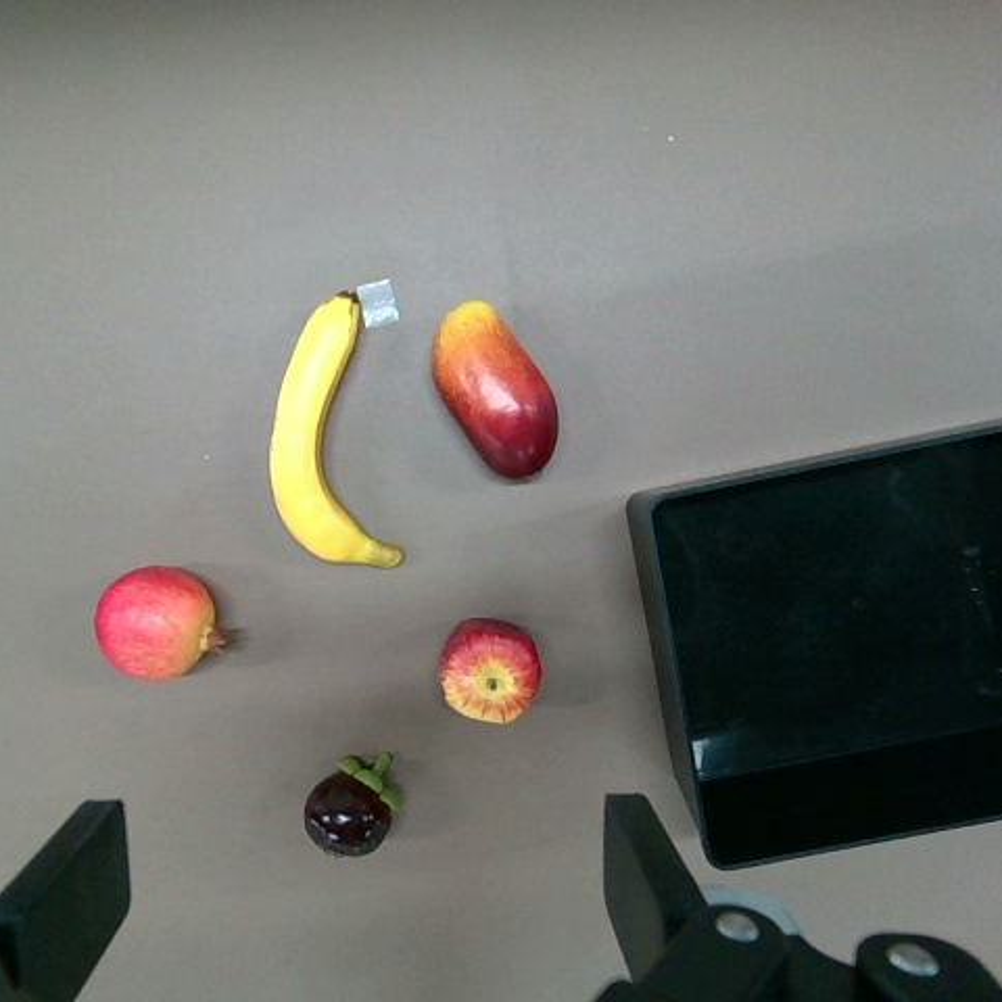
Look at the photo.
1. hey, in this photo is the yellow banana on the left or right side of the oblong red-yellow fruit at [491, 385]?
left
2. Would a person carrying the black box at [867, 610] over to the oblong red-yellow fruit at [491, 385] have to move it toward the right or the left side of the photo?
left
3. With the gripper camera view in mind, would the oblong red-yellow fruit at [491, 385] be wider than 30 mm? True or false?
true
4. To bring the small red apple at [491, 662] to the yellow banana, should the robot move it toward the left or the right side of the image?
left
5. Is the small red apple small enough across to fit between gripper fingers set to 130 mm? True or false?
true
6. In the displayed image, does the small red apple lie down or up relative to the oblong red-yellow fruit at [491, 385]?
down
